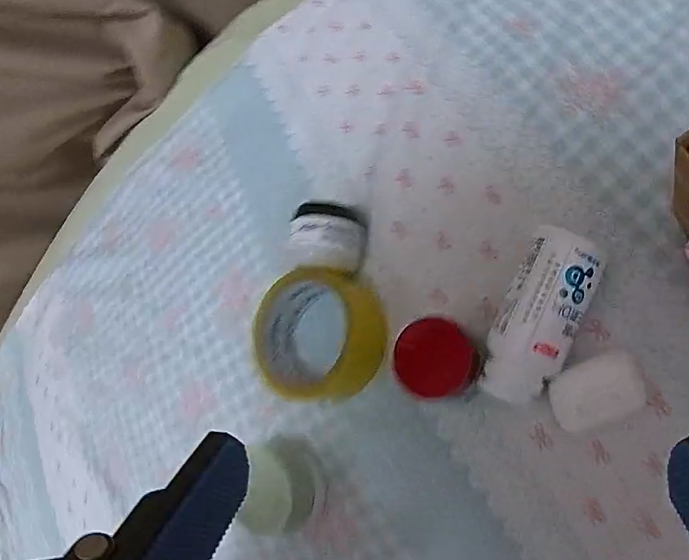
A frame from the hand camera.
### What's the range from the camera to the spot at (130,122)?
0.678 meters

### What's the range from the camera to the spot at (348,138)?
0.425 meters

### What's the range from the camera to the spot at (190,320)?
0.479 meters

### What's the range from the camera to the spot at (345,139)?
0.427 meters

### What's the range from the camera to the spot at (52,506)?
0.567 meters

### What's the range from the camera to the spot at (132,61)?
0.592 meters

### Distance from the spot at (52,506) to the spot at (132,61)?
0.610 meters

### Estimate depth: the spot at (578,83).
0.319 meters

